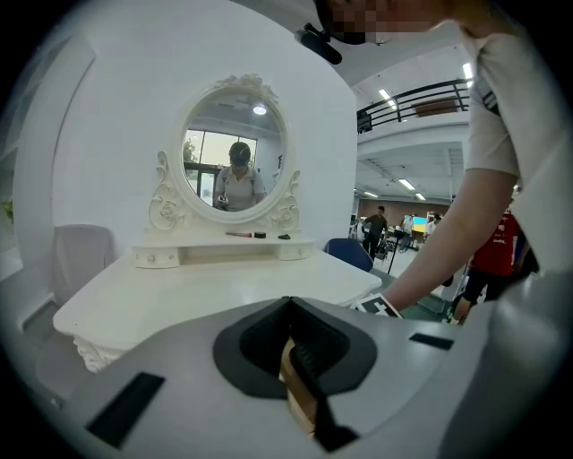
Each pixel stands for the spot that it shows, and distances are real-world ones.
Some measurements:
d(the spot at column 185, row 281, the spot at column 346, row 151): 43.9 inches.
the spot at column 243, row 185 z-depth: 22.0 inches.
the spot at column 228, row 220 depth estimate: 21.0 inches.
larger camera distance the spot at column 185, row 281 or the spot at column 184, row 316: The spot at column 185, row 281.
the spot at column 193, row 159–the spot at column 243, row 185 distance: 9.1 inches.
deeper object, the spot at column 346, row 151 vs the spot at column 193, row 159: The spot at column 346, row 151.
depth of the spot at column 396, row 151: 82.4 inches.
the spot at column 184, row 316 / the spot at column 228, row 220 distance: 15.0 inches.
